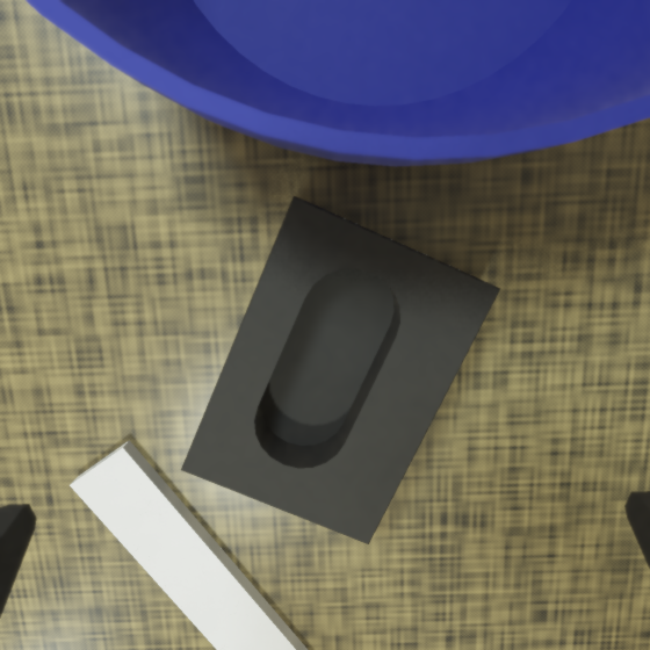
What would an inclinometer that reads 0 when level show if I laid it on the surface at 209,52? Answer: 66°
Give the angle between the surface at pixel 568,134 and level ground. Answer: 0°
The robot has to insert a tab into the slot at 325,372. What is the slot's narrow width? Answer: 3 centimeters
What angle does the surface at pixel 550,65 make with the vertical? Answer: 23°
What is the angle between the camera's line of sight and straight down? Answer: 12°
